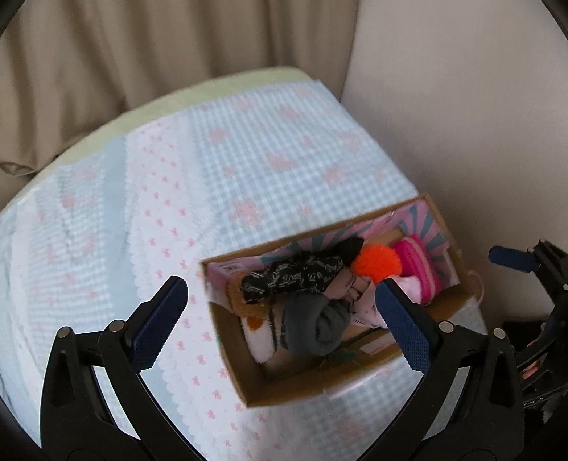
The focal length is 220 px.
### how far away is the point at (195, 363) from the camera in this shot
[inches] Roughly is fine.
10 inches

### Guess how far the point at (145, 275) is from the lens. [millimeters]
309 millimeters

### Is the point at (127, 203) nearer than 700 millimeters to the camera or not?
yep

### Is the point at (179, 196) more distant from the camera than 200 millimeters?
yep

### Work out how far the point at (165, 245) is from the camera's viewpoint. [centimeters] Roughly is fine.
33 centimeters

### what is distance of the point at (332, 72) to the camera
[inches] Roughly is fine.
25 inches

